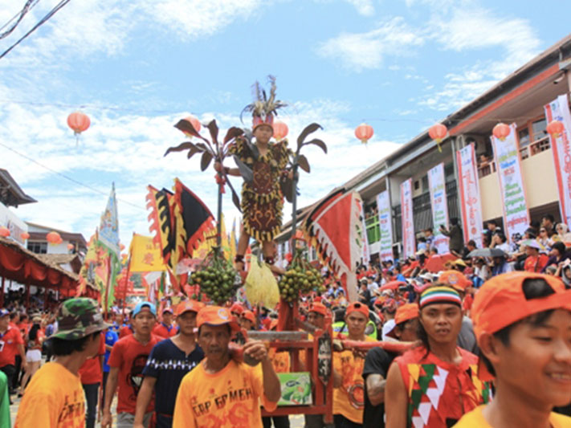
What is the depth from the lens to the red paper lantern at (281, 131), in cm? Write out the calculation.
Edges: (279, 120), (279, 140)
Actual size across the line of sight ≈ 28.3 cm
Size in the image = 140 − 120 = 20 px
Focal length ≈ 490 px
Depth = focal length × actual size / size in the image = 490 × 28.3 / 20 = 693.4 cm
